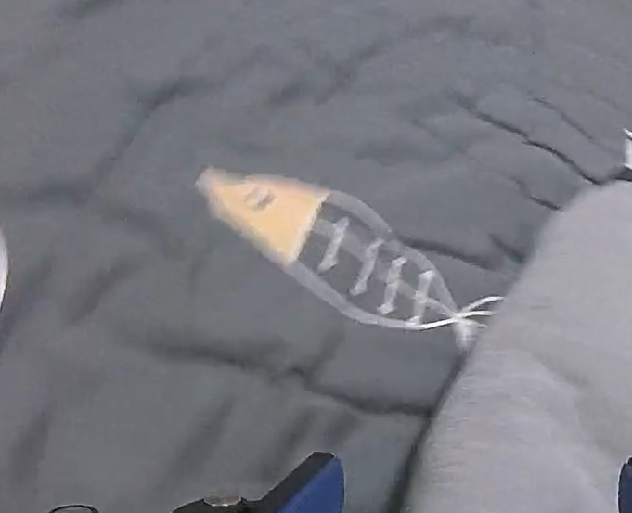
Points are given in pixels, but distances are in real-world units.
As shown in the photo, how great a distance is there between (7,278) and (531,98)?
357mm

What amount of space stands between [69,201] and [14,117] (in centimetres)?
4.3

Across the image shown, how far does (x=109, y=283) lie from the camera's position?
21.3 centimetres

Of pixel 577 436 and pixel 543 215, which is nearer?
pixel 577 436

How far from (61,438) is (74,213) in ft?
0.256

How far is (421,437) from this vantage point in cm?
22.5

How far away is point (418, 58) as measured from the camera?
39.5 centimetres

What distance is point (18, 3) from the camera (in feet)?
0.889

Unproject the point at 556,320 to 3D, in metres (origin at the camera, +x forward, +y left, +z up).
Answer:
(0.249, -0.089, -0.024)

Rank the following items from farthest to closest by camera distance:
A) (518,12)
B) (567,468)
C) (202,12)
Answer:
(518,12), (202,12), (567,468)

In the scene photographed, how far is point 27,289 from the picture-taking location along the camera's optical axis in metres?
0.198

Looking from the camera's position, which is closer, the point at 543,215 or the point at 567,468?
the point at 567,468

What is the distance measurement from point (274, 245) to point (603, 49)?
19.01 inches

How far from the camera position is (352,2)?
0.399m

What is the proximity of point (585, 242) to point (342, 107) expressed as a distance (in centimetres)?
13.1

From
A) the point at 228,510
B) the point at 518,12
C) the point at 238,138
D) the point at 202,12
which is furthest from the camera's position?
the point at 518,12

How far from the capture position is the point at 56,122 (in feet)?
0.791

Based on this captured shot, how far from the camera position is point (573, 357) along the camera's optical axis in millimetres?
237

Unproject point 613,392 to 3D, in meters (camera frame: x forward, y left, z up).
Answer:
(0.230, -0.106, -0.049)

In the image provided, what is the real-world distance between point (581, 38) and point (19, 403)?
56.8 cm

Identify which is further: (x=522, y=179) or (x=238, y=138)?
(x=522, y=179)

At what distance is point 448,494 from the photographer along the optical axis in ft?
0.596

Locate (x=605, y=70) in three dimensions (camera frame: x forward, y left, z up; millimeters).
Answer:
(557, -246, 168)
